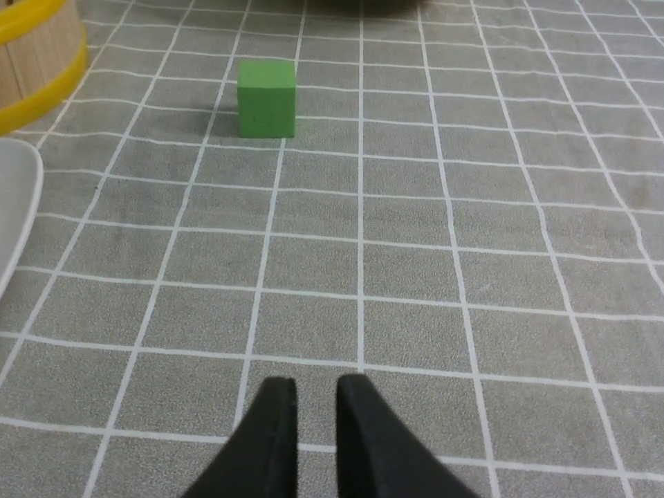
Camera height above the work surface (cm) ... 21.3
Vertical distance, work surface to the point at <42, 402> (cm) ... 0.0
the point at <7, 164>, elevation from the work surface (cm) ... 2.2
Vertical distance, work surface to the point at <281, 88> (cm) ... 3.3
